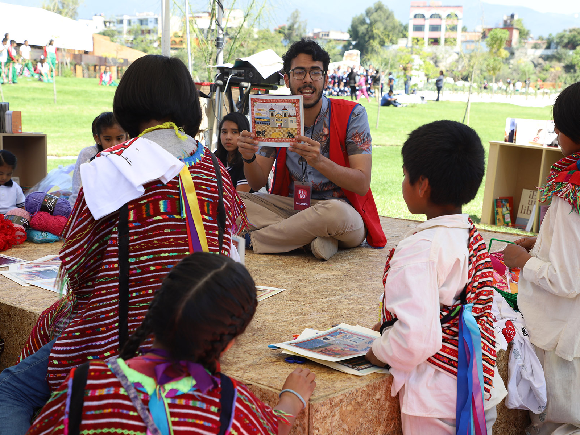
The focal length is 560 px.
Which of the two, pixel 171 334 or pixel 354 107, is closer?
pixel 171 334

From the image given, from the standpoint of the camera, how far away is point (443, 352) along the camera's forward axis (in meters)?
1.81

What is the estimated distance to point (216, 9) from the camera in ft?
29.9

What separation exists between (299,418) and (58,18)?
3001cm

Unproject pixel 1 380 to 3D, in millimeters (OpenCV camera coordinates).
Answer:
(-909, 513, 1747)

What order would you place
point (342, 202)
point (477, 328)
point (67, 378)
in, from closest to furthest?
point (67, 378)
point (477, 328)
point (342, 202)

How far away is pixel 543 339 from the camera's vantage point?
7.58ft

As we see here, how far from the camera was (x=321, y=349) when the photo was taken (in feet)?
6.69

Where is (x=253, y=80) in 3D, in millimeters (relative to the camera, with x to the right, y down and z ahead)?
(-409, -1535, 6239)

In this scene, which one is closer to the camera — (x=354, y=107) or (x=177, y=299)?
(x=177, y=299)

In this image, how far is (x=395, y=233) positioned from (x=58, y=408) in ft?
12.6

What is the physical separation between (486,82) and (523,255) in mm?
39064

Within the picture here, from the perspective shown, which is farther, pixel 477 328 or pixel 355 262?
pixel 355 262

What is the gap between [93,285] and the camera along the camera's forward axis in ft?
5.73

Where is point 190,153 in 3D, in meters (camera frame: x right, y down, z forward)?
(-0.32, -0.21, 1.82)

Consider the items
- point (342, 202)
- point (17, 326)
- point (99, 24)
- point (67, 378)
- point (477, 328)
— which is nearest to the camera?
point (67, 378)

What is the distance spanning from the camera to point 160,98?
5.81ft

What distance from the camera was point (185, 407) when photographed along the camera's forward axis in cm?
118

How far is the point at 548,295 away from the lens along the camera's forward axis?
2.28m

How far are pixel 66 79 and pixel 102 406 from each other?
29.8 m

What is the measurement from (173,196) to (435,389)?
1.05 meters

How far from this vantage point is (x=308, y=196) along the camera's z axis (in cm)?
377

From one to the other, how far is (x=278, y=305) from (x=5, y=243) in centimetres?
234
